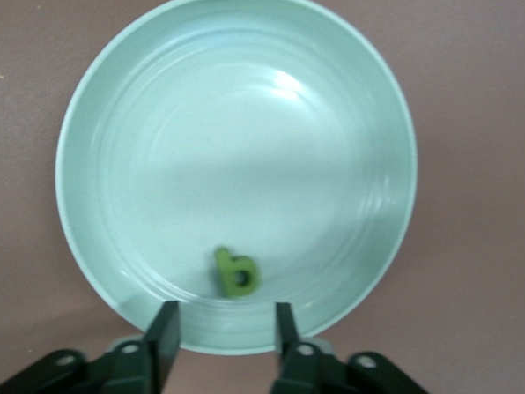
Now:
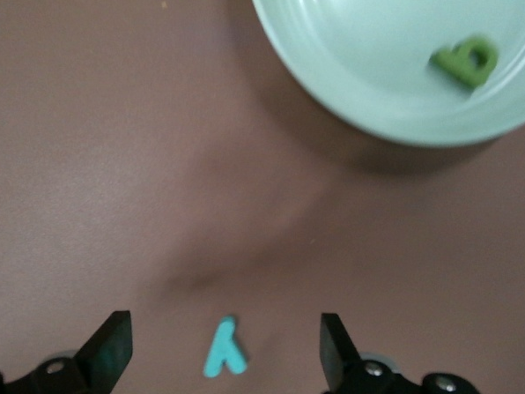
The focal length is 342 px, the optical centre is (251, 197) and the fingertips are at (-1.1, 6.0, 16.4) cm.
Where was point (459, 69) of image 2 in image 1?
[227, 274]
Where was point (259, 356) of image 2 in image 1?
out of view
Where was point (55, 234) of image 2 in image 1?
out of view
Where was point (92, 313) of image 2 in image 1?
out of view
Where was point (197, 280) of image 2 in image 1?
out of view
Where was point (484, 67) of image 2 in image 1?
[244, 287]
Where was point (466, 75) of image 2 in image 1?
[228, 282]
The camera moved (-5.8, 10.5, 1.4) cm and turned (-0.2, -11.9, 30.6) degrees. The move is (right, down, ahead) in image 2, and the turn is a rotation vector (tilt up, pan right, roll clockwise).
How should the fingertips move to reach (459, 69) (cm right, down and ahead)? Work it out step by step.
Match in image 1: (227, 274)
Lens distortion: small
Without the rotation = (227, 274) rotated by (0.2, 11.9, -30.6) degrees = (338, 257)
Parallax in y = 257 − 69 = 188 px
Pixels from centre = 257 − 197 = 60 px
Depth = (focal length × move down − pixels from centre × move ahead) ÷ parallax = (342 × 10.5 − 60 × 1.4) ÷ 188 = (3591 − 84) ÷ 188 = 3507 ÷ 188 = 18.7 cm
Right of the camera ≈ 11.5 cm
Down from the camera ≈ -7.1 cm
Offset = (right, down, depth) − fingertips = (11.5, -7.1, 18.7) − (-1.1, 6.0, 16.4) = (12.6, -13.1, 2.3) cm
Between the fingers? no
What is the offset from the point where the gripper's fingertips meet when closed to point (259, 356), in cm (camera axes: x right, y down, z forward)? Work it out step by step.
Match in image 1: out of view, so can't triangulate
Depth ≈ 20.5 cm
Right of the camera = (x − centre x) × depth ÷ focal length = (259 − 251) × 20.5 ÷ 342 = 0.5 cm
Down from the camera = (y − centre y) × depth ÷ focal length = (356 − 197) × 20.5 ÷ 342 = 9.5 cm
Offset = (right, down, depth) − fingertips = (0.5, 9.5, 20.5) − (-1.1, 6.0, 16.4) = (1.6, 3.5, 4.1) cm
Between the fingers? no
